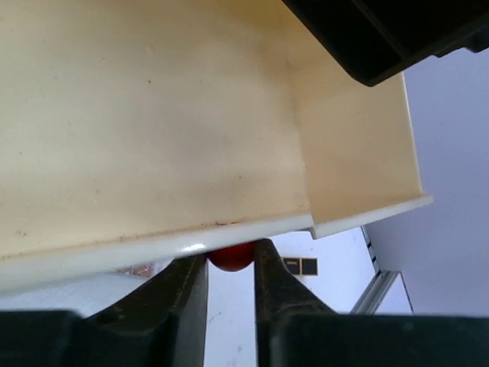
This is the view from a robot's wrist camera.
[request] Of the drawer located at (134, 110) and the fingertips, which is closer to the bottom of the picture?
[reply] The fingertips
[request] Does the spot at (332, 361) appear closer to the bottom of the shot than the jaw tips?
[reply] Yes
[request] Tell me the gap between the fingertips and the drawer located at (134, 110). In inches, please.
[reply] About 2.7 inches
